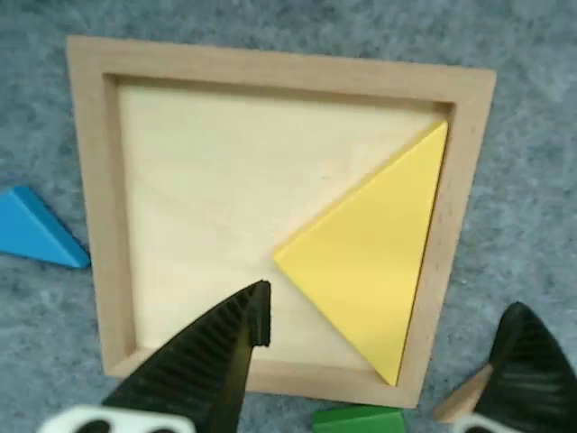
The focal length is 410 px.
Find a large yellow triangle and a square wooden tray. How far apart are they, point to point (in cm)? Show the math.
Large yellow triangle: pixel (374, 261), depth ≈ 13.4 cm
Square wooden tray: pixel (270, 64), depth ≈ 11.5 cm
Difference in the image plane ≈ 6.6 cm
Depth difference = 13.4 − 11.5 = 1.9 cm
Straight-line distance = √(difference in the image plane² + depth difference²) = √(6.6² + 1.9²) = 6.9 cm
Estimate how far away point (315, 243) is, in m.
0.133
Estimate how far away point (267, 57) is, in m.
0.115
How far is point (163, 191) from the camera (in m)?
0.139
